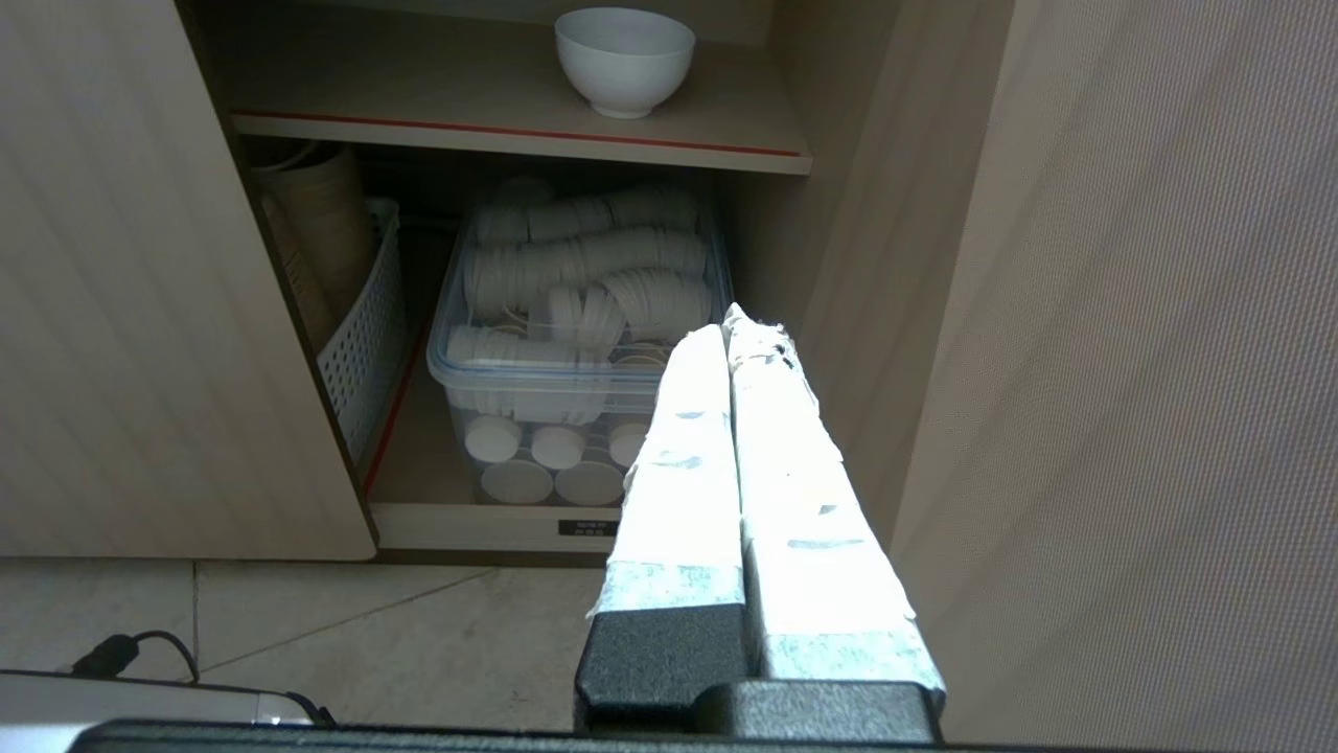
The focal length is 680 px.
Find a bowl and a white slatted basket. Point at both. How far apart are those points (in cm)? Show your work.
Bowl: pixel (625, 58), depth ≈ 51.6 cm
White slatted basket: pixel (367, 323), depth ≈ 74.3 cm
Offset across the image ≈ 35.3 cm
Depth offset = 74.3 - 51.6 = 22.7 cm
Total distance = √(offset across the image² + depth offset²) = √(35.3² + 22.7²) = 42.0 cm
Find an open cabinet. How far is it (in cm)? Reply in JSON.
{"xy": [502, 94], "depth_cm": 58.3}
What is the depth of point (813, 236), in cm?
54.3
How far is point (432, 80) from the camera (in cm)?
59.2
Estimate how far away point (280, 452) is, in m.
0.61
